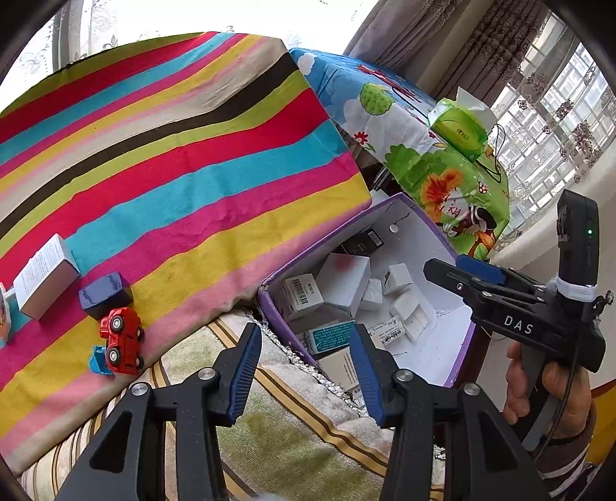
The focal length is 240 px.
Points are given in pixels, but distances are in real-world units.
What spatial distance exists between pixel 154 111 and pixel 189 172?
0.215 m

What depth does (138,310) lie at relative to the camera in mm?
178

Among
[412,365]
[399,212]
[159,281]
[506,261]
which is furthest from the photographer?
[506,261]

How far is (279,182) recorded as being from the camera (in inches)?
11.99

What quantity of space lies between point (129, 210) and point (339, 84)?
50.8 cm

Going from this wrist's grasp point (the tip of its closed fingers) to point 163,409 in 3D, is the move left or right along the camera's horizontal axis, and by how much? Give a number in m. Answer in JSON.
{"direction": "left", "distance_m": 0.049}

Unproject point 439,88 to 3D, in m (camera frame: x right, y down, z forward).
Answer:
(0.754, -0.987, 0.876)

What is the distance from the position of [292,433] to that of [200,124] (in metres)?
0.431

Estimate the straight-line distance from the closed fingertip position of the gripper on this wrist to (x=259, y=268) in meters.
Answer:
0.119

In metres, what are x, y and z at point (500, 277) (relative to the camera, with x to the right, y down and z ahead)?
(0.192, 0.011, 0.172)

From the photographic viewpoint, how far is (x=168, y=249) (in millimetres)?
213

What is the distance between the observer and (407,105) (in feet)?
1.407

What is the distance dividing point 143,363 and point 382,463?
20.0cm

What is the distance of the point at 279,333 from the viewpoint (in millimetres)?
217

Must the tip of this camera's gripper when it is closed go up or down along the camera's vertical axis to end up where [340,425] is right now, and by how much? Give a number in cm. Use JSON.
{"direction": "down", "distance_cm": 6.9}

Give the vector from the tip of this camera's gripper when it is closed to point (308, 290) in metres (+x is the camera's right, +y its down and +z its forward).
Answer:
(0.006, -0.006, 0.149)

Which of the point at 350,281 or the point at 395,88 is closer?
the point at 350,281

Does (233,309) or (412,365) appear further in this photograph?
(412,365)

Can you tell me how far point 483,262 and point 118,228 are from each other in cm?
39.1

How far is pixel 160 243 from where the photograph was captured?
212 millimetres

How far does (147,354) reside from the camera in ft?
0.538

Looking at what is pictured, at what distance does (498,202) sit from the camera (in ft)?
1.168

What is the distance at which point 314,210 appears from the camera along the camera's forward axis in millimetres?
299

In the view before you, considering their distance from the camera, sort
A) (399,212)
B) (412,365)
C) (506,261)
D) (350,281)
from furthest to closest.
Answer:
(506,261) > (399,212) > (412,365) > (350,281)

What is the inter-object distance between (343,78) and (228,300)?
0.532 m

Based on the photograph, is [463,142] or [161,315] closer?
[161,315]

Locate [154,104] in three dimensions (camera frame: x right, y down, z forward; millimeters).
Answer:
(-289, -314, 311)
